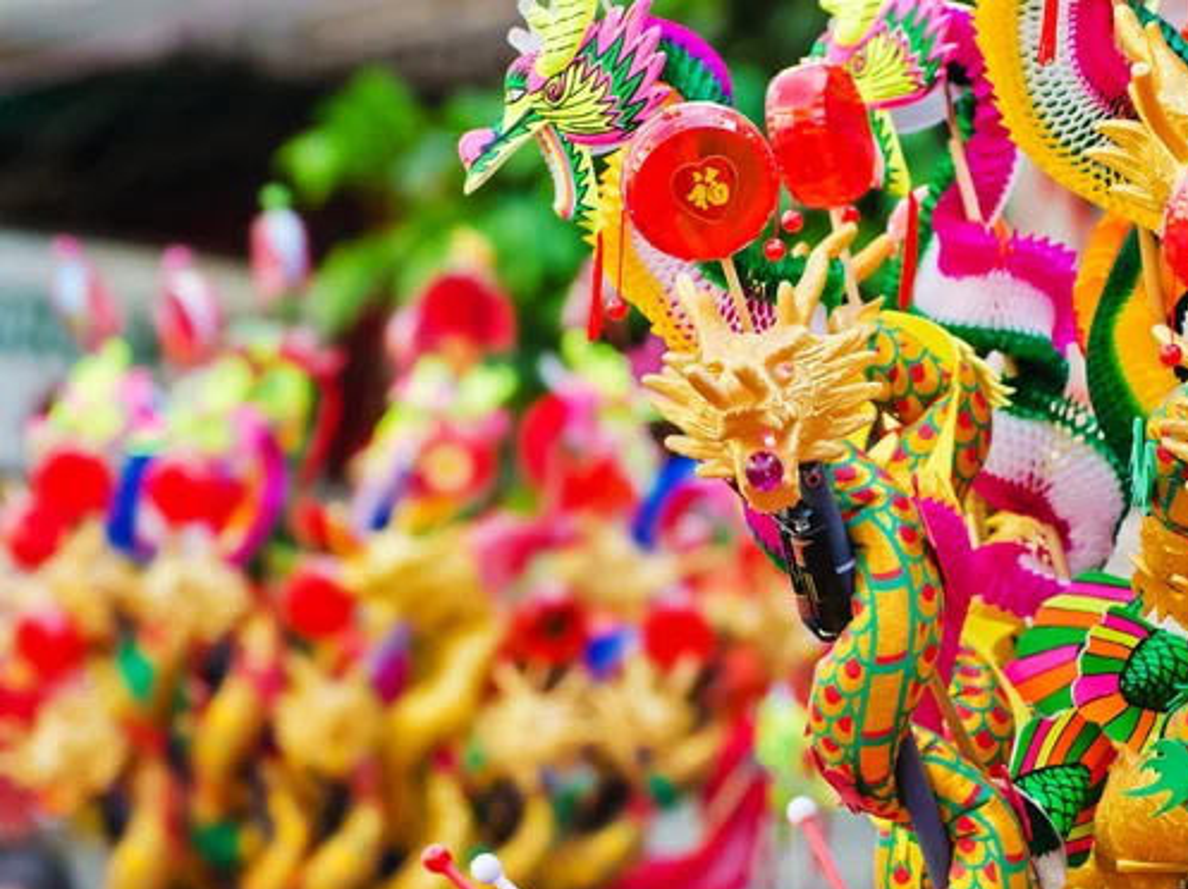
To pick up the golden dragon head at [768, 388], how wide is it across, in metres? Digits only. 0.086
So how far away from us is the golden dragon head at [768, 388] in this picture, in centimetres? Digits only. 106.7
